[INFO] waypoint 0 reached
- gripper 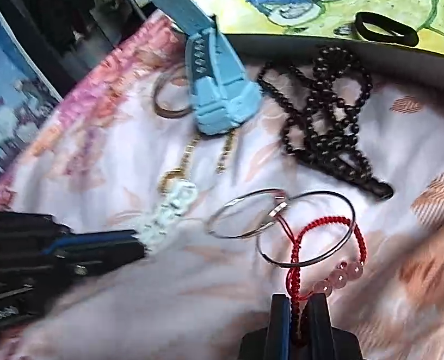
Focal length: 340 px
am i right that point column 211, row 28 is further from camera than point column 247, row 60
no
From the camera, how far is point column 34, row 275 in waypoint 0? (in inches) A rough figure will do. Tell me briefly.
The camera is 6 inches from point column 34, row 275 in waypoint 0.
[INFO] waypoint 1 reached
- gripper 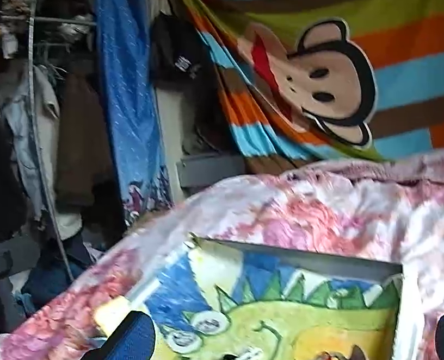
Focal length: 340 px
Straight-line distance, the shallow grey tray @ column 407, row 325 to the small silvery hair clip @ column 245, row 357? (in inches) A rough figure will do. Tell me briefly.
Straight line: 7 inches.
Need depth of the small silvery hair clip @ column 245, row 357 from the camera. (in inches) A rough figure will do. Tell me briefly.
Its depth is about 13 inches.
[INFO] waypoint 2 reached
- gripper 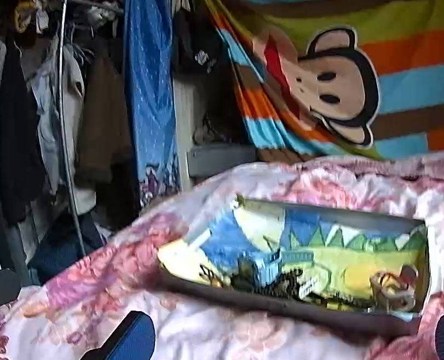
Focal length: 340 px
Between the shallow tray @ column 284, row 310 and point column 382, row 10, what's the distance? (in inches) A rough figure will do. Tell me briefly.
Just about 69 inches.
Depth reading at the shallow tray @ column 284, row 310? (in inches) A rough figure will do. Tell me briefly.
14 inches from the camera.
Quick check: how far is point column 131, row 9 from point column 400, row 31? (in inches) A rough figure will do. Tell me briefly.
About 53 inches.
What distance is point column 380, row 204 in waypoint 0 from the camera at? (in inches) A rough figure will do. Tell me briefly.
Depth: 6 inches.
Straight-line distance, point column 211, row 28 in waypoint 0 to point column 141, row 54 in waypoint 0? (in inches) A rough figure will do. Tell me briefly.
Around 8 inches, point to point.
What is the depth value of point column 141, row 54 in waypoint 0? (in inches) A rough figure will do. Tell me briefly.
The camera is 15 inches from point column 141, row 54 in waypoint 0.
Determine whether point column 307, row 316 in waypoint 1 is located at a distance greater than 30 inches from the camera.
no
